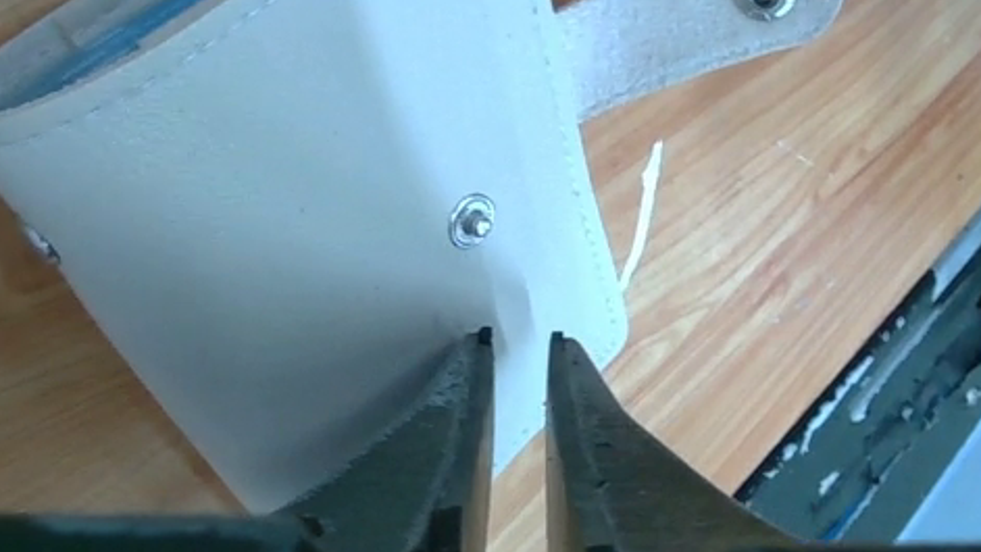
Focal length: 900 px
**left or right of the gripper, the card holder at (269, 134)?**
Going by the photo, left.

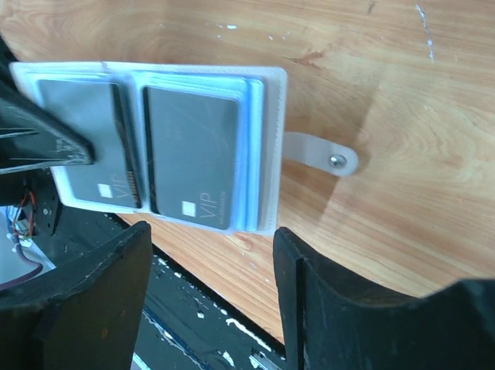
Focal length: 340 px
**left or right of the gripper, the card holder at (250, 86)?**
Going by the photo, right.

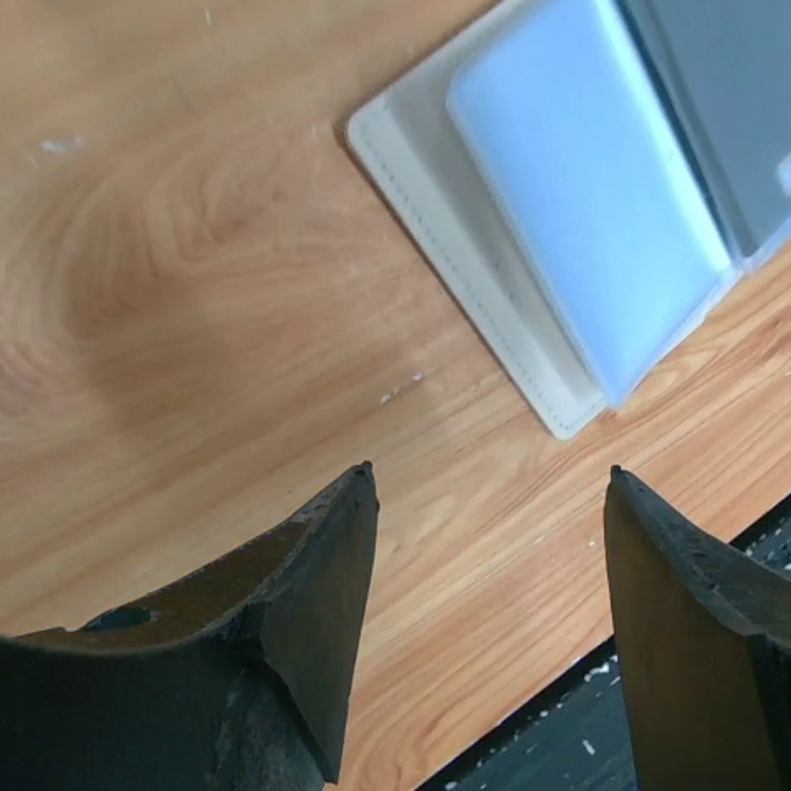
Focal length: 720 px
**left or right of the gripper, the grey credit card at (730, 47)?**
Going by the photo, right.

